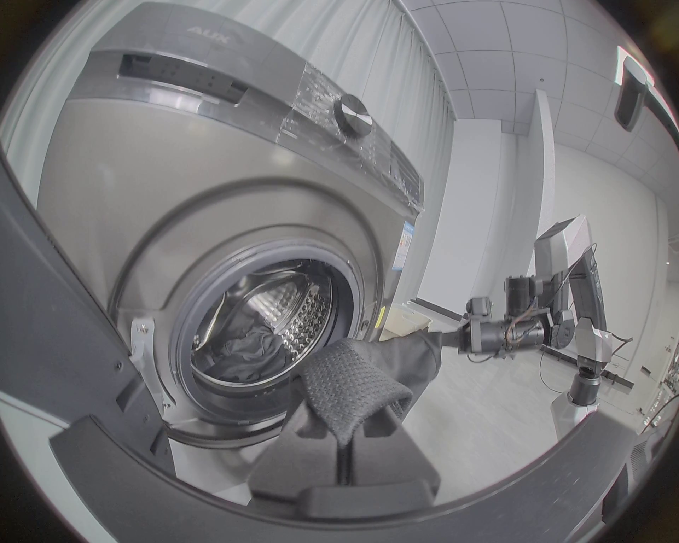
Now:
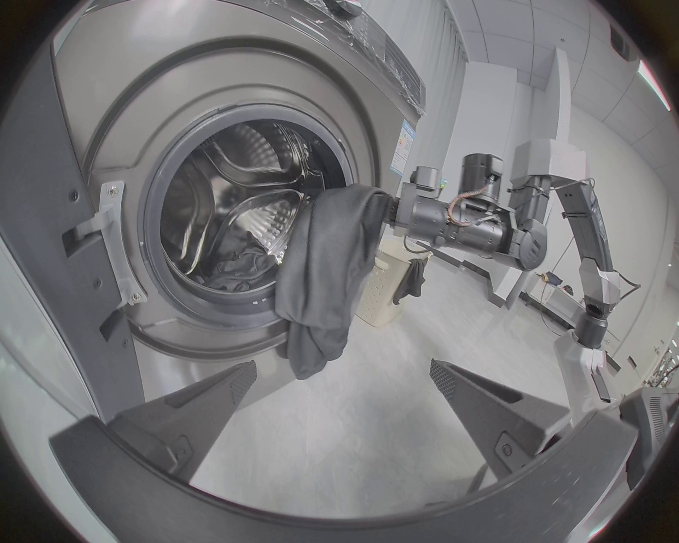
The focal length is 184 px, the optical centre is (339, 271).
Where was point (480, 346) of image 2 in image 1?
[485, 405]
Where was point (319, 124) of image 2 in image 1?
[331, 253]
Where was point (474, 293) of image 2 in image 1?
hidden
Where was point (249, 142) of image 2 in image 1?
hidden
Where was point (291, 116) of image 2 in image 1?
[306, 253]
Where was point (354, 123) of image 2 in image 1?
[361, 241]
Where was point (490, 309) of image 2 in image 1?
[494, 362]
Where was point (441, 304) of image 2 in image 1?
[444, 365]
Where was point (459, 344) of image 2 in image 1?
[463, 407]
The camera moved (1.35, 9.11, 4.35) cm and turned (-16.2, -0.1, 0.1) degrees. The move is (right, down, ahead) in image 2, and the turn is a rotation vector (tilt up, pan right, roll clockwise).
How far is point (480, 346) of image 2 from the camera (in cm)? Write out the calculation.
Same point in image 1: (485, 405)
Lens distortion: too large to triangulate
Depth by eye: about 84.0 cm
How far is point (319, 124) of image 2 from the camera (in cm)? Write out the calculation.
Same point in image 1: (331, 253)
Lens distortion: too large to triangulate
Depth by eye: about 19.4 cm
